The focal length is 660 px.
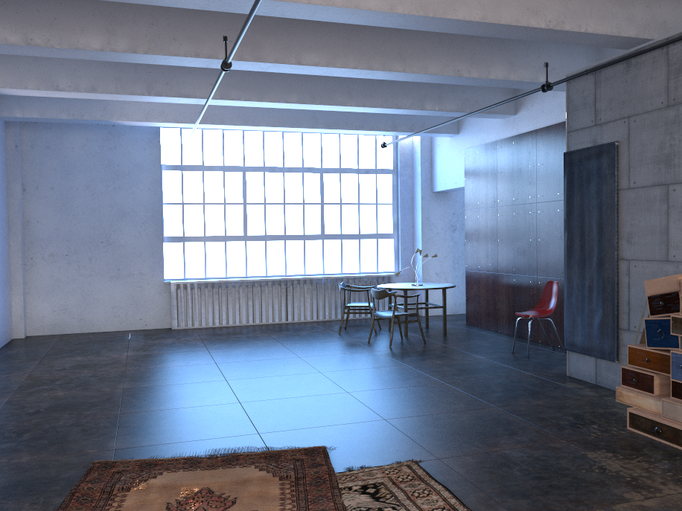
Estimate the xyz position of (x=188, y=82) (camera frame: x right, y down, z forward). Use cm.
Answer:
(-200, -227, 876)

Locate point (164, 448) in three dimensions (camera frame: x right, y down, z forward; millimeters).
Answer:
(-1348, 1480, 5101)

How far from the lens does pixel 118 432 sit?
5.56 meters

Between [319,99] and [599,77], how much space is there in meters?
3.93

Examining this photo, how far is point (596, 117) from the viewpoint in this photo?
6.78m

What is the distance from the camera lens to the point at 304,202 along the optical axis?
1299 cm

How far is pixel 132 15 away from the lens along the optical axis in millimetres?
6663

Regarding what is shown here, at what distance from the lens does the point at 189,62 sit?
23.1 feet

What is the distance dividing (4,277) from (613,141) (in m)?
9.22

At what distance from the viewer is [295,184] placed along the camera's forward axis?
13.0m

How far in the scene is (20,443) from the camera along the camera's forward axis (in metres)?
5.32

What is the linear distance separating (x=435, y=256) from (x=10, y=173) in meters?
7.22

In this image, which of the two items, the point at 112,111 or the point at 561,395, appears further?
the point at 112,111

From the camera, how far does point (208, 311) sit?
40.0 ft

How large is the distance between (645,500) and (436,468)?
1319mm

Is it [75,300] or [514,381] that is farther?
[75,300]

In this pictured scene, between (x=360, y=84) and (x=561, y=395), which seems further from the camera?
(x=360, y=84)

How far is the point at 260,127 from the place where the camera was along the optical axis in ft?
36.4

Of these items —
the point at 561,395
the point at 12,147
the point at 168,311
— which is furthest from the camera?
the point at 168,311

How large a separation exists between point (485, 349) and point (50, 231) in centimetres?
766

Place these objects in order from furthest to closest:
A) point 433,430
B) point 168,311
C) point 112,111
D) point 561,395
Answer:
point 168,311 → point 112,111 → point 561,395 → point 433,430

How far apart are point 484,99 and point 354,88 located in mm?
2075

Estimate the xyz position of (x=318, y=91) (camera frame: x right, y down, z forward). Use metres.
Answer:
(-0.32, -2.29, 9.26)
